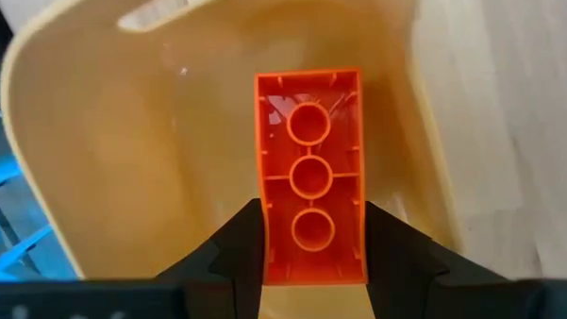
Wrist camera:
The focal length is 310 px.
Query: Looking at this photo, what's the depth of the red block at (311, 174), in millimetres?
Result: Somewhere near 90 mm.
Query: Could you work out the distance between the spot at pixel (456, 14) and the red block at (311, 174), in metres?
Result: Close to 0.068 m.
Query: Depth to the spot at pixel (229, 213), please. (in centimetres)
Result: 13.9 cm from the camera.
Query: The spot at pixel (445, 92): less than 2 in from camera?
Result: nope
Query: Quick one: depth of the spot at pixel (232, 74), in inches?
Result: Roughly 4.8 in.
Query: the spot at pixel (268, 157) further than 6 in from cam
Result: nope
